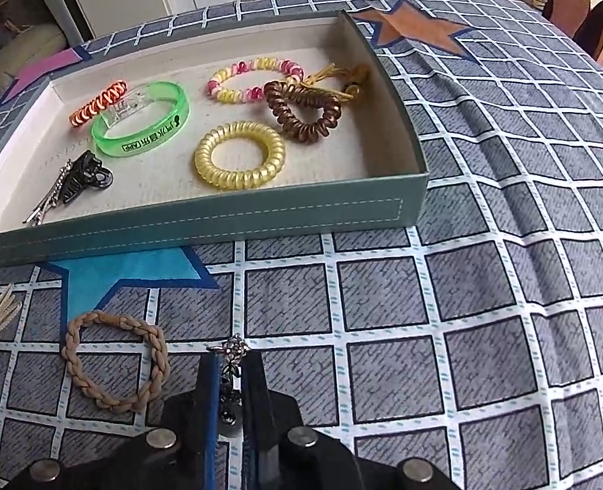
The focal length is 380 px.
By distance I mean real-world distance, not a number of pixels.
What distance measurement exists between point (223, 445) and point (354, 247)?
10.6cm

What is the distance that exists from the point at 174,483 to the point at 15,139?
31.5 centimetres

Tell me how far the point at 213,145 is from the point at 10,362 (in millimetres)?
176

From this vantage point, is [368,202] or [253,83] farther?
[253,83]

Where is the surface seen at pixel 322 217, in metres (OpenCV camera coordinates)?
(0.010, -0.012, 0.173)

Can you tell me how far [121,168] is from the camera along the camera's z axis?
0.741ft

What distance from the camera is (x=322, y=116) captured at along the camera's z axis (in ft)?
0.70

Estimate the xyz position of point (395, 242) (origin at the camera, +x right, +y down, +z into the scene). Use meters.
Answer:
(0.046, -0.001, 0.180)

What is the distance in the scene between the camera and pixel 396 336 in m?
0.15

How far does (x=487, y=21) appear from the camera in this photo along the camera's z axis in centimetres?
34.5

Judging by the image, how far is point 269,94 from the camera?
22.3 cm

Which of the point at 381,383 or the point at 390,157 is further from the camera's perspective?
the point at 390,157

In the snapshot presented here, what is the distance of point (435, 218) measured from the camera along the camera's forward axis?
18.6cm

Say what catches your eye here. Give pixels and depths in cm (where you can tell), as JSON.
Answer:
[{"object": "shallow teal tray", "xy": [188, 223], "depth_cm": 17.1}, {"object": "green bangle", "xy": [142, 118]}, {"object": "brown braided band", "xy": [117, 364]}, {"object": "small dark metal ornament", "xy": [231, 361]}]

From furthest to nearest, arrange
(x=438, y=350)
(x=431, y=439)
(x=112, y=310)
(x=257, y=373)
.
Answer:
(x=112, y=310) → (x=438, y=350) → (x=431, y=439) → (x=257, y=373)

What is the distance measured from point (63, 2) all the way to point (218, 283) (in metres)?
1.16

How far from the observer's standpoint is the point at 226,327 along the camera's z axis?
0.16 meters

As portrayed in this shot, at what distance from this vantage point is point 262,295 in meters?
0.17
